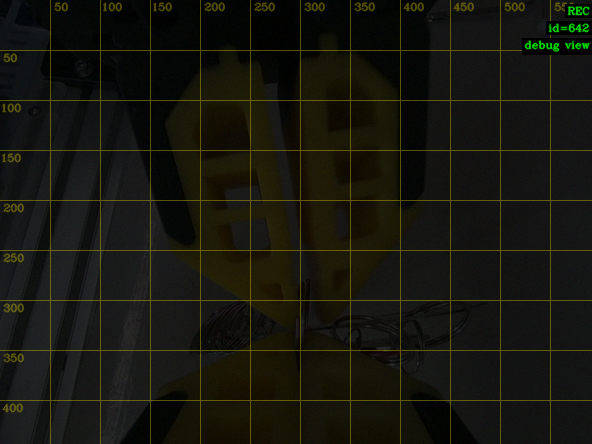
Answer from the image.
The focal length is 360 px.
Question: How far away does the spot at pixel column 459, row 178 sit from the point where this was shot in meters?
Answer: 0.295

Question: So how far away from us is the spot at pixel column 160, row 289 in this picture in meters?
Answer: 0.254

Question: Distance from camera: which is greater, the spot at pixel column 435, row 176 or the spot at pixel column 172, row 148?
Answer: spot at pixel column 435, row 176

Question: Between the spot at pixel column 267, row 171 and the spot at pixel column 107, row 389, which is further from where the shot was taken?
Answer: spot at pixel column 107, row 389

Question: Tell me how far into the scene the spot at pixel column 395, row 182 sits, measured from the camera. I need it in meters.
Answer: 0.081

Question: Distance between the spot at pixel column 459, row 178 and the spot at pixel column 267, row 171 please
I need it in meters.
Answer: 0.261

